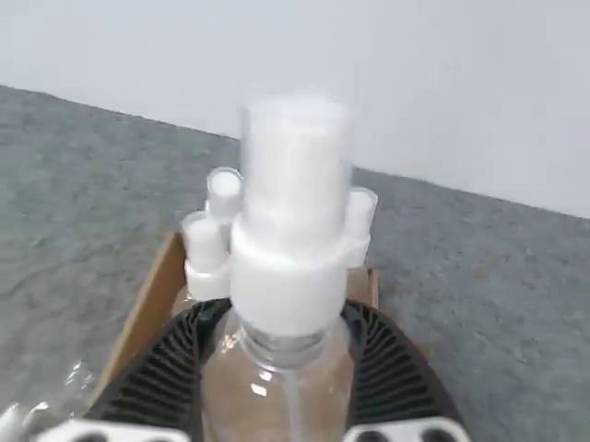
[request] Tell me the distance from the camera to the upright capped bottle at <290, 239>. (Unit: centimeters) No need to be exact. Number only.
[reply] 9
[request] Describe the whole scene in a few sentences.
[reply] A gripper with black ribbed fingers is around a clear bottle with a white top. Behind it, more white-topped bottles stand in an open brown box on a grey surface. A plain white wall fills the background.
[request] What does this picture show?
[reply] It shows a black-fingered gripper at a clear bottle with a white top, with similar bottles in a brown box behind it.
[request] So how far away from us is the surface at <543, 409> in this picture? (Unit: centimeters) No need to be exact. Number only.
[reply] 33
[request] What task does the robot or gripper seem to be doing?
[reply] Picking or packing bottles
